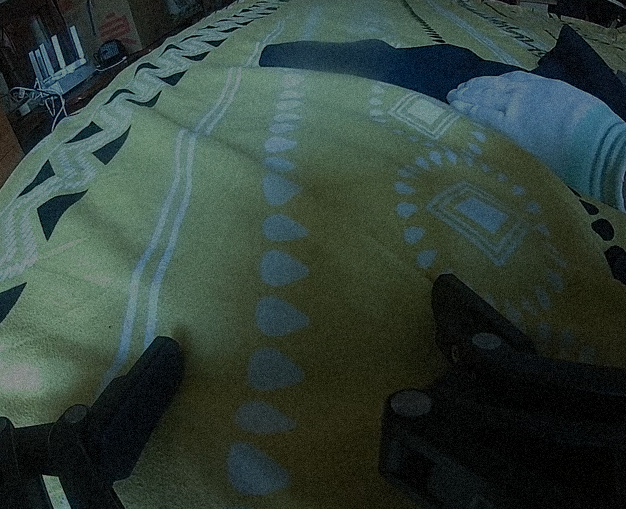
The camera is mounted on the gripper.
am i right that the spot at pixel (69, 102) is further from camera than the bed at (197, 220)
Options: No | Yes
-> Yes
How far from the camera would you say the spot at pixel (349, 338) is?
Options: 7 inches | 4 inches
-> 4 inches
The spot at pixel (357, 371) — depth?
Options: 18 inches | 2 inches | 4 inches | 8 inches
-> 4 inches
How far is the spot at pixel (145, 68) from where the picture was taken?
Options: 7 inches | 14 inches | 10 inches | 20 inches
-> 14 inches
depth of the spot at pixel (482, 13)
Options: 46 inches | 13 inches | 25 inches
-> 25 inches
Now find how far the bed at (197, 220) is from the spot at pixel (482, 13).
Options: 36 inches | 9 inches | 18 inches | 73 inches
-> 36 inches
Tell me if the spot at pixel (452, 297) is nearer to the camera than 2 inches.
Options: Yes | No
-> No
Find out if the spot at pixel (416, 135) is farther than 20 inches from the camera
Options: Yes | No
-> No
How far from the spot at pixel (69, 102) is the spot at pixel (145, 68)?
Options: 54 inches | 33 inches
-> 33 inches
